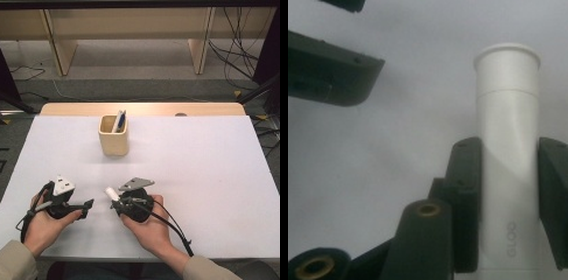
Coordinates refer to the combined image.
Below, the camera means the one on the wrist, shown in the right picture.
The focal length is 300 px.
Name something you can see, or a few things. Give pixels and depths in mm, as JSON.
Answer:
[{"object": "white glue stick", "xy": [508, 135], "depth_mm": 83}]

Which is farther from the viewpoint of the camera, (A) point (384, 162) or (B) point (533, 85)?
(A) point (384, 162)

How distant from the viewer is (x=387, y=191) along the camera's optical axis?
0.147 m

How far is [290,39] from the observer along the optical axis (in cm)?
9.3

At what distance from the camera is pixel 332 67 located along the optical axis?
4.29 inches

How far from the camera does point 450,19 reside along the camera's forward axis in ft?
0.671

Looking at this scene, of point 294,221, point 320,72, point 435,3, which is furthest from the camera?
point 435,3

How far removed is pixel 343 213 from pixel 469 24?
0.139 meters

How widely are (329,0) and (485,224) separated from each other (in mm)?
146

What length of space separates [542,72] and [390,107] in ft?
0.290

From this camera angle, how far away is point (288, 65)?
3.97 inches

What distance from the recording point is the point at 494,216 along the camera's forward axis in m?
0.080

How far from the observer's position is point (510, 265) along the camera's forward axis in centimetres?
7.8

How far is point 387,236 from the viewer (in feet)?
0.439

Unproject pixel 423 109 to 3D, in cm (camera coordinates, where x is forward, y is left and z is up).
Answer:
(16.8, 0.2, 1.7)

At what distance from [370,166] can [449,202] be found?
0.298ft

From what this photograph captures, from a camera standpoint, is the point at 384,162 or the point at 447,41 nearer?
the point at 384,162

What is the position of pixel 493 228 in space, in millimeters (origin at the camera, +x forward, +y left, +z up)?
(80, -18, -24)
